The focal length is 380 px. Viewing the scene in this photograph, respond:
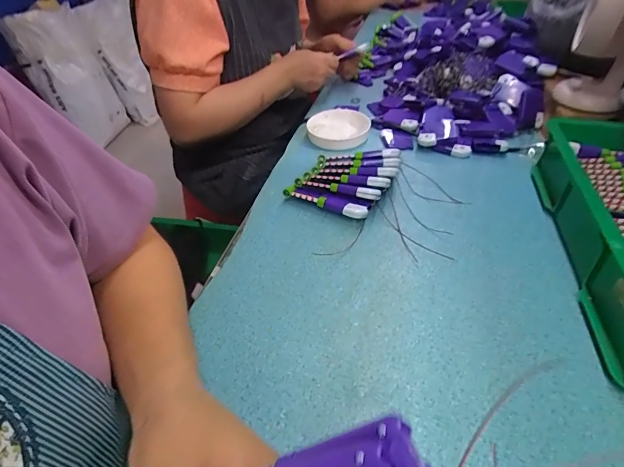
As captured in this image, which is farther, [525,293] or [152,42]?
[152,42]

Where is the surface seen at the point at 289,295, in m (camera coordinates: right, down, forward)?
(-0.024, 0.066, 0.406)

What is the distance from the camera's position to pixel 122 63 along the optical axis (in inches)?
95.71

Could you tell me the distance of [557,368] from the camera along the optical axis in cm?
34.4

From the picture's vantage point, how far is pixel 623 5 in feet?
1.586

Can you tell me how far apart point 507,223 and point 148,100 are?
2548 mm

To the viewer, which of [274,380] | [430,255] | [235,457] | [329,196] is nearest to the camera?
[235,457]

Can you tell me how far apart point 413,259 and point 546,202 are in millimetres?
231

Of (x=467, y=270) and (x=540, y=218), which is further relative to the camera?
(x=540, y=218)

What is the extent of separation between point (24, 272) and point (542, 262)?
0.487 m

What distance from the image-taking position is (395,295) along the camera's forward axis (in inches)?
15.89

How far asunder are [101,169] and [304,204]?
279mm

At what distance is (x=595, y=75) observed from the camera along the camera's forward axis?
31.55 inches

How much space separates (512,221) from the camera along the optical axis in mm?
500

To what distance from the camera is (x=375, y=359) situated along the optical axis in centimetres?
34.8

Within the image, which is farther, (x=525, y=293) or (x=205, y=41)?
(x=205, y=41)

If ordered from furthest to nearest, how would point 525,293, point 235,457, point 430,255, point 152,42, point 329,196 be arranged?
point 152,42
point 329,196
point 430,255
point 525,293
point 235,457

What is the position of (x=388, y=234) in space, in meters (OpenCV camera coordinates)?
(0.097, 0.001, 0.481)

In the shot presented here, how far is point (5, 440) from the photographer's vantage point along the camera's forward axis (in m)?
0.184

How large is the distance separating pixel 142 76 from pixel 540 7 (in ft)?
7.569

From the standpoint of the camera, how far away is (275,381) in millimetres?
335

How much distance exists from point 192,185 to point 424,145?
1.720 feet

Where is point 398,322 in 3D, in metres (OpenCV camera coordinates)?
(0.086, 0.088, 0.376)
